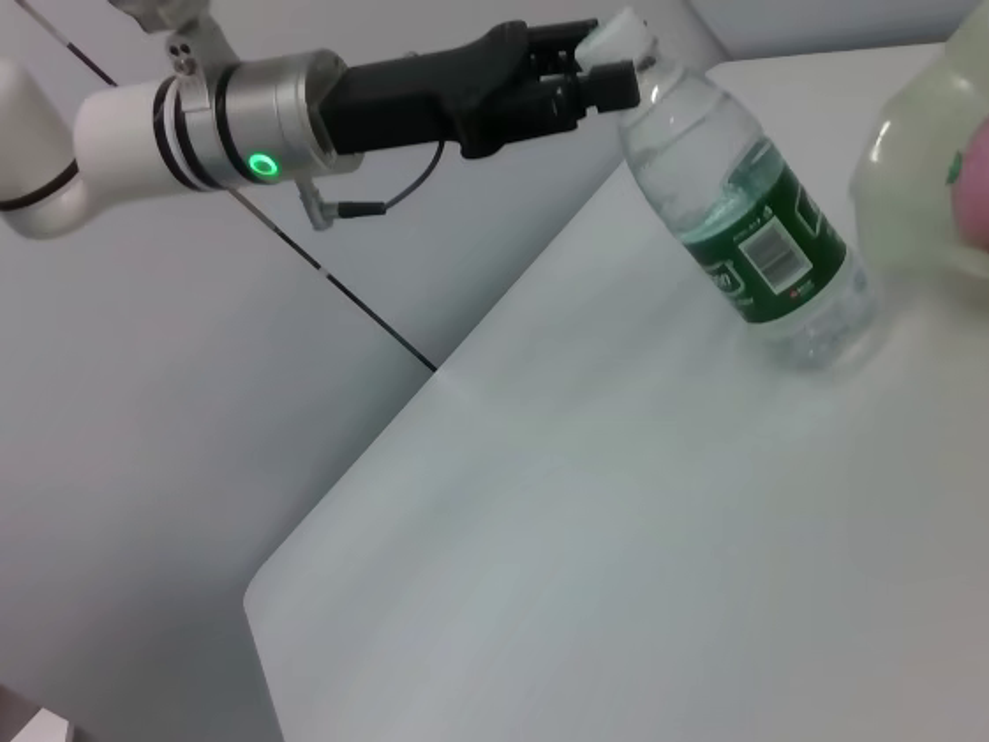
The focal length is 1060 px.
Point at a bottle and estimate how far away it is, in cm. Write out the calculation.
Position in the image: (714, 177)
Endpoints: (670, 229), (777, 151)
Span in pixels = √((777 - 670)² + (229 - 151)²) = 132 px
Real span ≈ 5.8 cm
Depth = focal length · real span / span in pixels = 1060 · 5.8 / 132 = 46.6 cm
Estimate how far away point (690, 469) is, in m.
0.559
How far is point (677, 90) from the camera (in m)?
0.458
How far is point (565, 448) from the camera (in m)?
0.663
